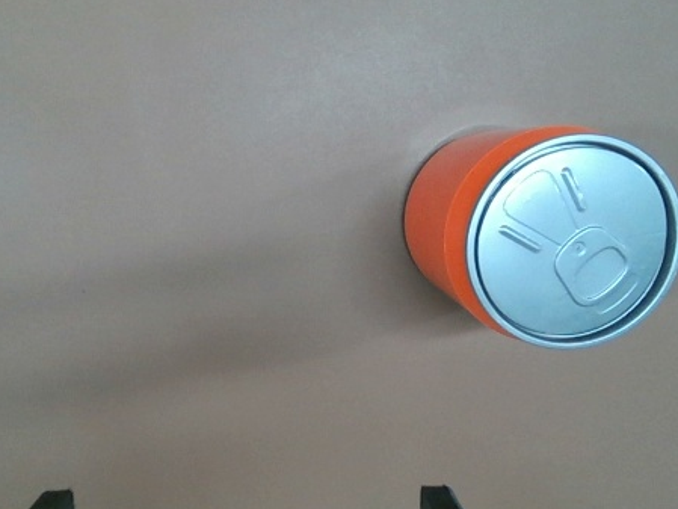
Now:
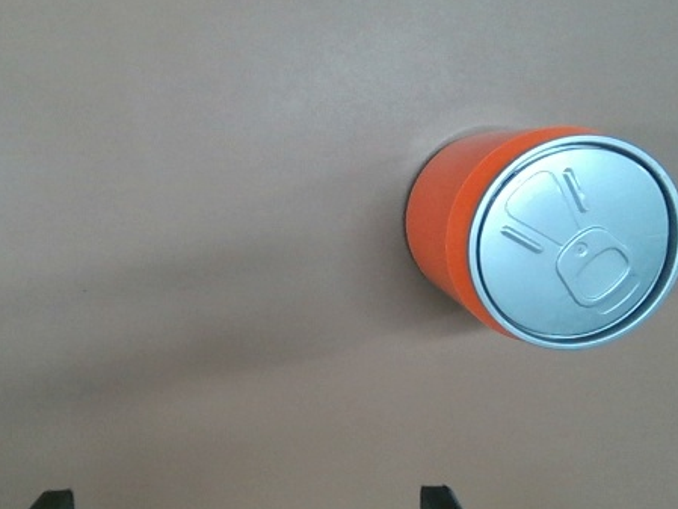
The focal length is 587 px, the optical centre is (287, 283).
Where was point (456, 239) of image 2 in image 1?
[454, 239]
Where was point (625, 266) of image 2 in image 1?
[624, 265]
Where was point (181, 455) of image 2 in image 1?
[181, 455]
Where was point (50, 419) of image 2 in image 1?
[49, 419]
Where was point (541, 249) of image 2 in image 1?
[539, 249]
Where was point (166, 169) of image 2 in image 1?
[165, 170]
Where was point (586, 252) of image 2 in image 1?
[584, 252]
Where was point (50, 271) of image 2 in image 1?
[49, 271]
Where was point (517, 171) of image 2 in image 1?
[514, 170]
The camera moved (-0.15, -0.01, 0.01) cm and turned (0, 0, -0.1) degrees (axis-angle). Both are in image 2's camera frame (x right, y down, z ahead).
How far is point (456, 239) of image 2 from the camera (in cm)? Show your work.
Match in image 1: (454, 239)
Lens distortion: small
With the camera's turn undone = (454, 239) rotated by (0, 0, 0.1) degrees = (454, 239)
Parallax in x = 454 - 456 = -2 px, too small to triangulate
Estimated depth ≈ 45.7 cm
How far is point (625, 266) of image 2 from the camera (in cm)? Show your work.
Match in image 1: (624, 265)
Lens distortion: small
With the camera's turn undone = (624, 265) rotated by (0, 0, 0.1) degrees = (624, 266)
Parallax in x = 624 - 625 = -1 px, too small to triangulate
Estimated depth ≈ 43.8 cm
